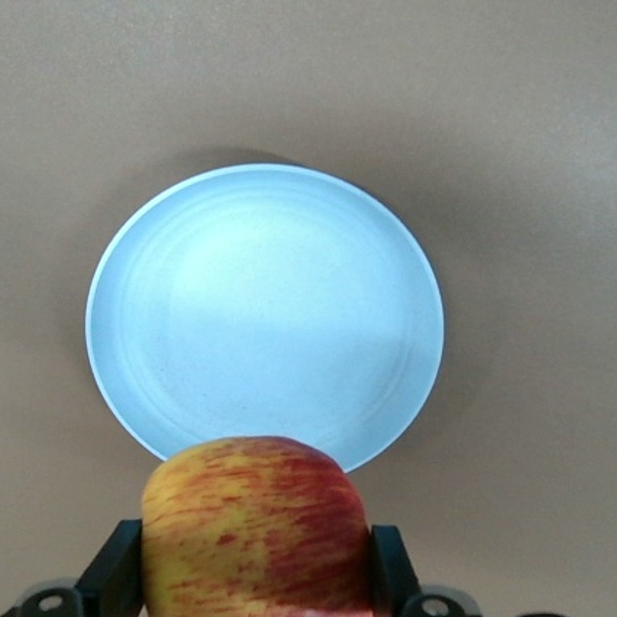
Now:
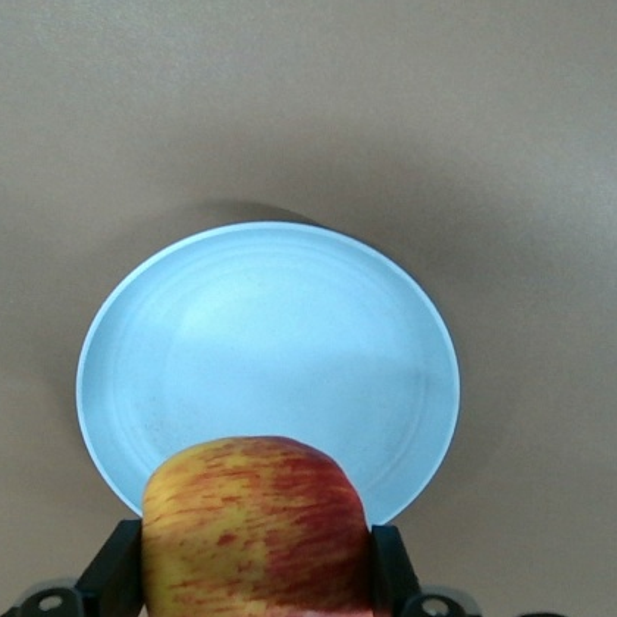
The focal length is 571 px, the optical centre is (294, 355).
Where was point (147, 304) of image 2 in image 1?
[149, 248]
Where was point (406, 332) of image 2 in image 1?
[393, 271]
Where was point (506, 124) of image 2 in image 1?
[484, 67]
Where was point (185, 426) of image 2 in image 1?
[188, 367]
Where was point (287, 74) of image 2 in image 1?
[275, 23]
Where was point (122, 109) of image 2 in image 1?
[121, 61]
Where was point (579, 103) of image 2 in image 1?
[554, 45]
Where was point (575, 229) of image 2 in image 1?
[553, 169]
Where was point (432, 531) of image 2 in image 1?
[425, 466]
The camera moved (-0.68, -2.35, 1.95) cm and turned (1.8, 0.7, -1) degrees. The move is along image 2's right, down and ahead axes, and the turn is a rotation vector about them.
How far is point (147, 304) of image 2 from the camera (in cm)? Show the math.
In image 1: (149, 248)
Lens distortion: small
With the camera's turn undone = (149, 248) rotated by (-1.8, -0.7, 1) degrees = (144, 264)
Parallax in y = 264 - 304 = -40 px
Pixels from centre = 264 - 355 = -91 px
Depth = (focal length * move down - pixels from centre * move ahead) / parallax = (571 * (-2.35) - (-91) * 1.95) / (-40) = (-1341.85 - (-177.45)) / (-40) = -1164.4 / (-40) = 29.1 cm
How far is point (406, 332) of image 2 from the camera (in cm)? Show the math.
In image 1: (393, 271)
Lens distortion: small
With the camera's turn undone = (393, 271) rotated by (-1.8, -0.7, 1) degrees = (387, 291)
Parallax in y = 291 - 332 = -41 px
Pixels from centre = 291 - 355 = -64 px
Depth = (focal length * move down - pixels from centre * move ahead) / parallax = (571 * (-2.35) - (-64) * 1.95) / (-41) = (-1341.85 - (-124.8)) / (-41) = -1217.05 / (-41) = 29.7 cm
